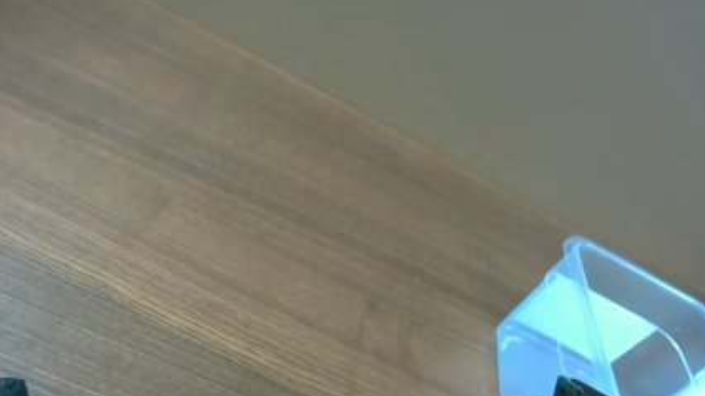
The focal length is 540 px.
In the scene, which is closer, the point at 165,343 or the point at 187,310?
the point at 165,343

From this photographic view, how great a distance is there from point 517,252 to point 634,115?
0.621ft

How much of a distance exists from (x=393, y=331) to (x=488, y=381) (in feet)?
0.26

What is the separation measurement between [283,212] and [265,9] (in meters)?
0.27

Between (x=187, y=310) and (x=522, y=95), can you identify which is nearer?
(x=187, y=310)

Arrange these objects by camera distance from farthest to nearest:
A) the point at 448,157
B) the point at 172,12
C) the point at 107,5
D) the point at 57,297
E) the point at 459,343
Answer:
the point at 448,157, the point at 172,12, the point at 107,5, the point at 459,343, the point at 57,297

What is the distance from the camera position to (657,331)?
43.4 cm

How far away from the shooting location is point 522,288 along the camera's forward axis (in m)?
0.52

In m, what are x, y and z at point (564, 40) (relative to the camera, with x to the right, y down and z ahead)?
(0.207, -0.154, 0.561)

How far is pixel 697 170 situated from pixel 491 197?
215 mm

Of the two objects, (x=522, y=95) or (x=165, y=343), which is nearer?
(x=165, y=343)

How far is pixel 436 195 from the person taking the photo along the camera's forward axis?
568 mm

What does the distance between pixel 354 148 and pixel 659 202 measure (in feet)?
1.17

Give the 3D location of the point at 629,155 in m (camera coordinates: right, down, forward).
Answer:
(0.297, -0.045, 0.619)

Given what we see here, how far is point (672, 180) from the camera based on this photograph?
2.062 ft

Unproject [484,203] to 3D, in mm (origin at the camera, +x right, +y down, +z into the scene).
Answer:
(141, 7, 604)

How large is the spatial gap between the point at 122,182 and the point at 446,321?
26.5 centimetres

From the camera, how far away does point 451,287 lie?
0.46 meters

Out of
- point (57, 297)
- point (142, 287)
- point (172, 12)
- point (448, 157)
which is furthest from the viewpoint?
point (448, 157)

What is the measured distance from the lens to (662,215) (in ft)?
2.15

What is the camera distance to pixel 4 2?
450 mm

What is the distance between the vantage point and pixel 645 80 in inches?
22.55

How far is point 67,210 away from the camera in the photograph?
0.32 m
